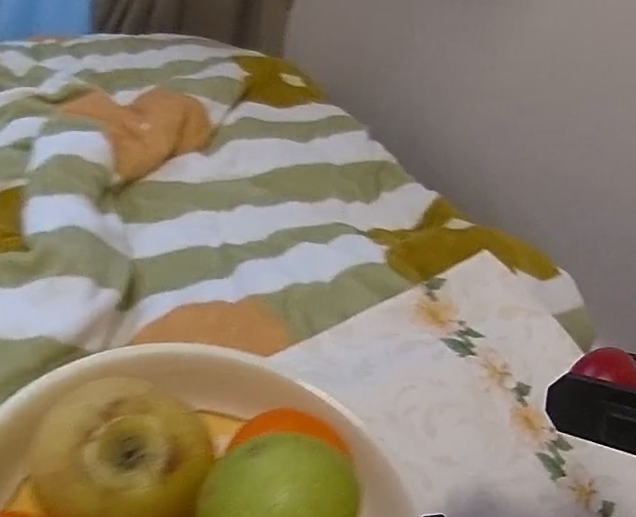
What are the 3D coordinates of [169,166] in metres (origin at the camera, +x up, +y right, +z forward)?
(0.132, -0.202, 0.770)

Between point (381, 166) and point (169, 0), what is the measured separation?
2.345 ft

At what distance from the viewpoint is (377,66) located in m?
1.140

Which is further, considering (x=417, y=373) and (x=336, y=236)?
(x=336, y=236)

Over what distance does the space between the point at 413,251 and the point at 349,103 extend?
0.673 meters

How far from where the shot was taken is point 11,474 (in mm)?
192

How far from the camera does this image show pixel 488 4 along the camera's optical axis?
2.941 feet

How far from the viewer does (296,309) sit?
54.7 cm

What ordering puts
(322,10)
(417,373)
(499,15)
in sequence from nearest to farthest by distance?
(417,373) → (499,15) → (322,10)

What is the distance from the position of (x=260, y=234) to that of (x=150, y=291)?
172mm

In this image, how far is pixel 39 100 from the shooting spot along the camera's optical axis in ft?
2.490

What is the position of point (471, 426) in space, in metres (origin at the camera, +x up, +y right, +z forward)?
(-0.094, 0.094, 0.320)

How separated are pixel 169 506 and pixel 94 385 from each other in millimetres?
52

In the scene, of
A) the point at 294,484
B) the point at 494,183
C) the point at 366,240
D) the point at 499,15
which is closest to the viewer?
the point at 294,484

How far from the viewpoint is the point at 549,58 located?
83.7 centimetres

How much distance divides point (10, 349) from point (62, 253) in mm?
111

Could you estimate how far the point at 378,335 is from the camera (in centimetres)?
36.5

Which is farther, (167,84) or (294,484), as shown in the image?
(167,84)

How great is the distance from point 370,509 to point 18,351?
31.0 centimetres

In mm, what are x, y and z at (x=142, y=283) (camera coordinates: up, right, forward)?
(-25, -184, 579)

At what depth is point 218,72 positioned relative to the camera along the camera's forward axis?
3.191 feet

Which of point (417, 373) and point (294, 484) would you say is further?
point (417, 373)

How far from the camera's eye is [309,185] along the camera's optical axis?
2.644 feet
